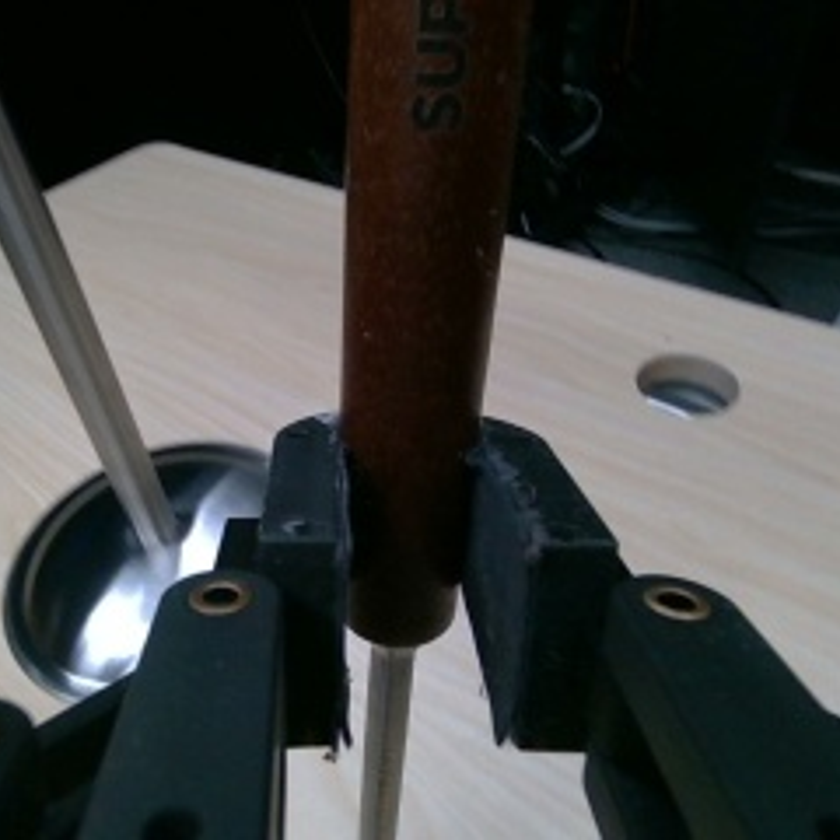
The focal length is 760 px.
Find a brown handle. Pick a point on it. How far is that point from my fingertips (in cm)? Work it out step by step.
Where the fingertips would meet: at (387, 463), depth ≈ 11.2 cm
Brown handle: at (435, 47), depth ≈ 7.1 cm
Forward = object depth - fingertip depth = 7.1 - 11.2 = -4.1 cm
Right of the fingertips ≈ 0.1 cm
Down from the fingertips ≈ -4.1 cm
Straight-line distance = sqrt(forward^2 + right^2 + down^2) = sqrt((-4.1)^2 + 0.1^2 + (-4.1)^2) = 5.8 cm
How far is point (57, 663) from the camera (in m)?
0.312
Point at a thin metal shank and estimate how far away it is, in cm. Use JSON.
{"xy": [96, 379], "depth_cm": 27.4}
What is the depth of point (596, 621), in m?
0.073
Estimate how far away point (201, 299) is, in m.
0.503
